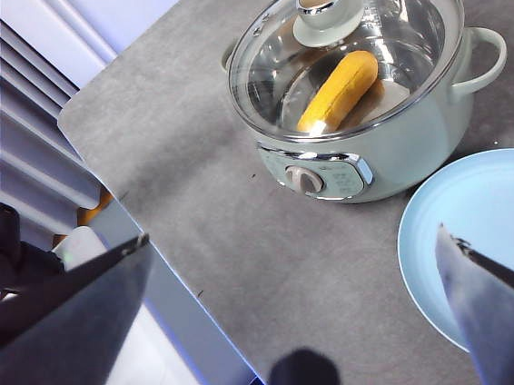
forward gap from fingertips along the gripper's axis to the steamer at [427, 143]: 9.7 in
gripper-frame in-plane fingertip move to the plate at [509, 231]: 7.7 in right, then 4.8 in down
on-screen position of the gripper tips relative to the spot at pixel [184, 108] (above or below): below
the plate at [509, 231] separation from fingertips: 12.5 in
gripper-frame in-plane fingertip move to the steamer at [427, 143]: 4.7 in right, then 1.8 in down
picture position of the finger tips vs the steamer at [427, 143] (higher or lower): lower
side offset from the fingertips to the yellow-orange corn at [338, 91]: 1.7 in right
